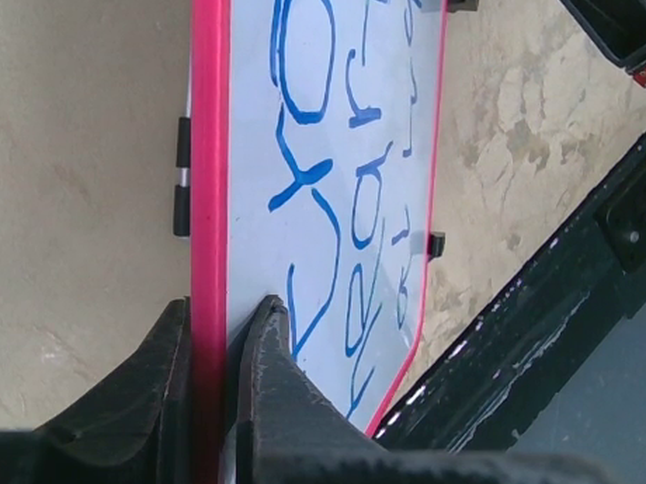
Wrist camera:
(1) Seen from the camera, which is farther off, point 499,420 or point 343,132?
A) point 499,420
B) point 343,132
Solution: A)
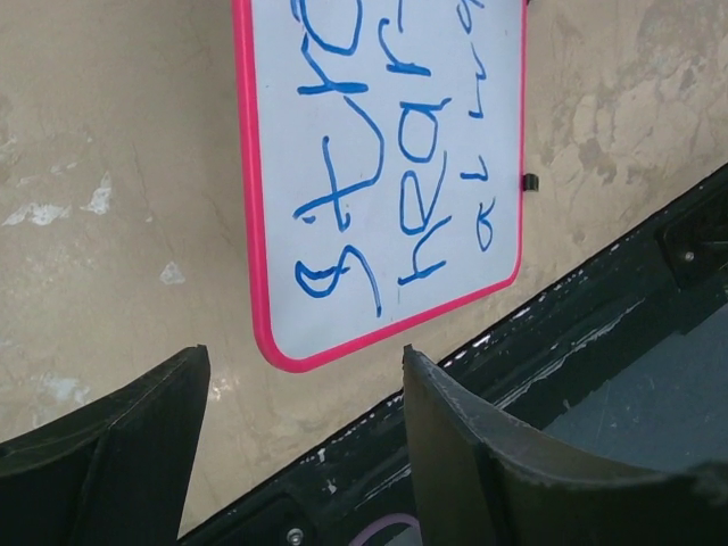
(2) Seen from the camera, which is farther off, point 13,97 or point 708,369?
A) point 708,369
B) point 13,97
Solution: A)
